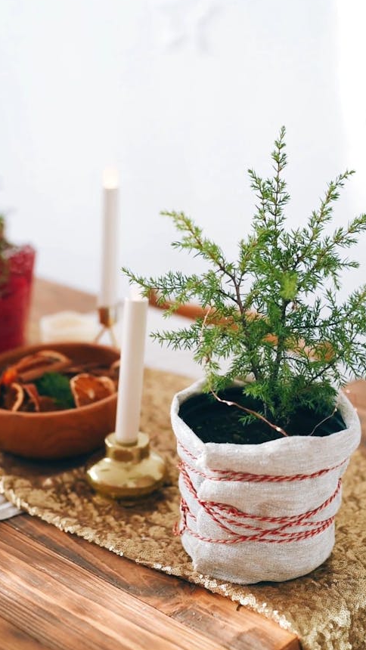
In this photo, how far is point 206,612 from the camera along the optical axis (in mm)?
701

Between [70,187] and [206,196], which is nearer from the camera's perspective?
[206,196]

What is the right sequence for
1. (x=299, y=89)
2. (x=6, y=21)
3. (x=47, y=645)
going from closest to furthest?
(x=47, y=645) < (x=299, y=89) < (x=6, y=21)

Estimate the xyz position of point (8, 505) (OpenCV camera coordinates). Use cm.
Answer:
(-19, 19, 87)

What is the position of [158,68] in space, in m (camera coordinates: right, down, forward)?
(-0.06, -0.61, 1.91)

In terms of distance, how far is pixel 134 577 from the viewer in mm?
751

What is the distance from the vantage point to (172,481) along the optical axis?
917mm

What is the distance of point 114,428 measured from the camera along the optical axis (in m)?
0.94

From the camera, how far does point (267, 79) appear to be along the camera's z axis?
5.45 ft

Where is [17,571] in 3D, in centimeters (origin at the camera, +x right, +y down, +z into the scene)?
(-15, 23, 75)

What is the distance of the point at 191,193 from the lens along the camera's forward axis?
1.94m

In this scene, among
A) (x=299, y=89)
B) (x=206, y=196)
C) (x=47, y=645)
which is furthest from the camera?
(x=206, y=196)

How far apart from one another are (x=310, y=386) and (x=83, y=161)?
1.61 meters

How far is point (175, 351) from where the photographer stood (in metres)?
1.35

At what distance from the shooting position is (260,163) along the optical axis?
68.4 inches

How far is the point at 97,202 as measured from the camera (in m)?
2.22

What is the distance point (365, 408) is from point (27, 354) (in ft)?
1.53

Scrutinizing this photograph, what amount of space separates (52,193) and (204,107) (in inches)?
25.6

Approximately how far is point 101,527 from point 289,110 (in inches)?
42.2

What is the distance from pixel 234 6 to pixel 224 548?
130cm

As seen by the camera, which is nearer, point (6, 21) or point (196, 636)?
point (196, 636)

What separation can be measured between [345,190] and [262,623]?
1.06 metres

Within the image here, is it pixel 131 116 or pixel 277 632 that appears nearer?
pixel 277 632
